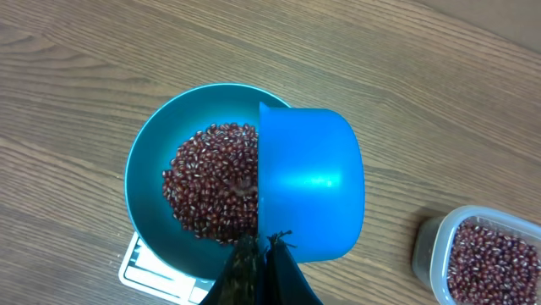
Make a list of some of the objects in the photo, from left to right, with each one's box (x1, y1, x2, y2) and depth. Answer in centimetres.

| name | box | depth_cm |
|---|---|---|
| white kitchen scale | [118, 233, 214, 305] | 28.9 |
| teal bowl | [124, 83, 289, 280] | 25.3 |
| red bean | [162, 123, 258, 245] | 27.6 |
| clear plastic container | [413, 206, 541, 305] | 29.6 |
| red bean | [447, 221, 541, 305] | 32.0 |

